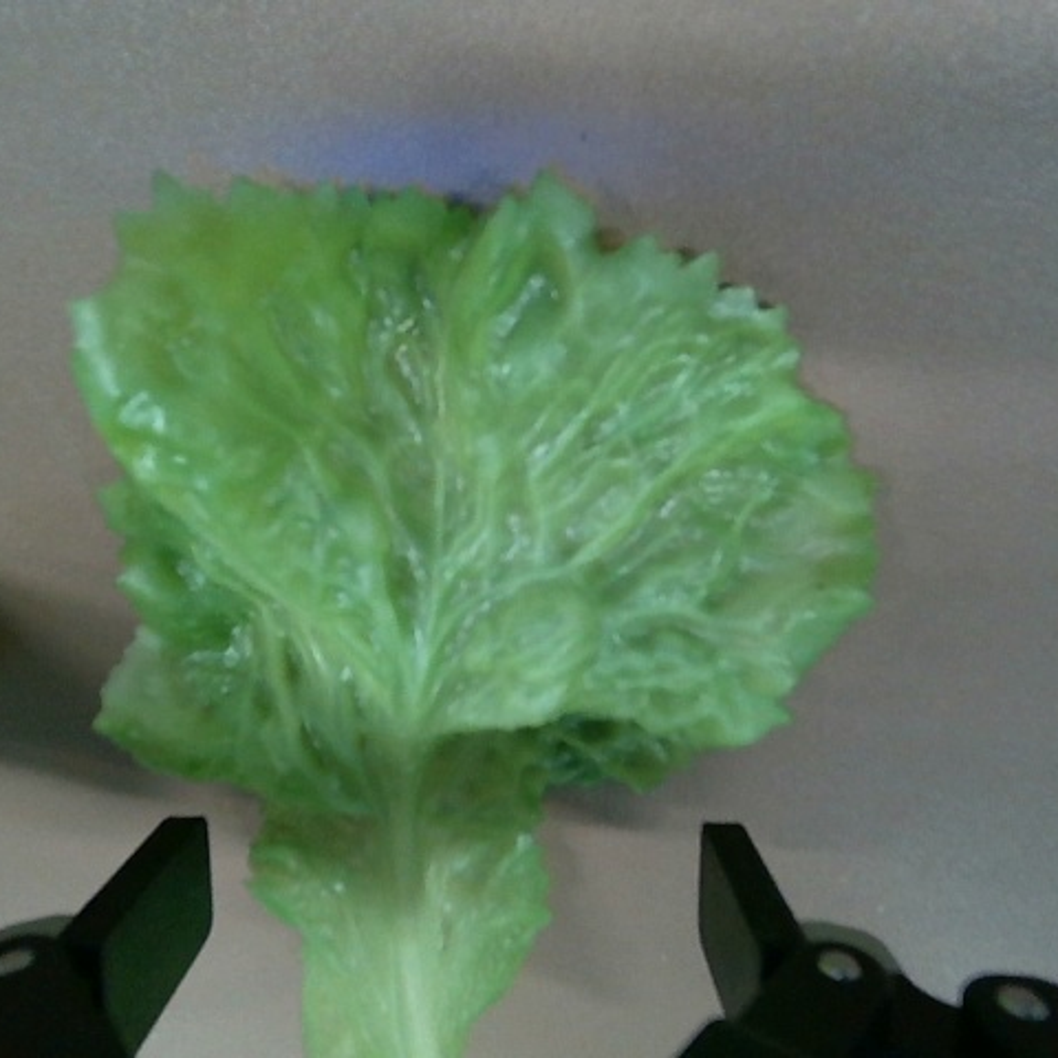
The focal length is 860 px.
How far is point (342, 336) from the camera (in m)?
0.11
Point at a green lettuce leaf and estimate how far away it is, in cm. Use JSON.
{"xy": [492, 512], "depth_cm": 12.3}
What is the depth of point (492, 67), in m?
0.10
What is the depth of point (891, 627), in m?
0.14
